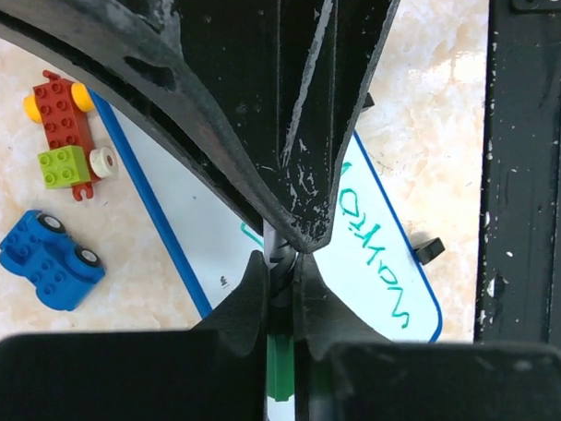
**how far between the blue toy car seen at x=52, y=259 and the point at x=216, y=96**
Roughly 349 mm

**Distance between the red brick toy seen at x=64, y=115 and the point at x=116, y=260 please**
Roughly 144 mm

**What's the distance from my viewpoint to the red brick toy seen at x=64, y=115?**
Roughly 361 mm

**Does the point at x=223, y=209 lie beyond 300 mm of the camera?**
No

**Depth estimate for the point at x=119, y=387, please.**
Roughly 31 mm

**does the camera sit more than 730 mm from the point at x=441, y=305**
No

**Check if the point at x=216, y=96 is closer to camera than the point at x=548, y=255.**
Yes

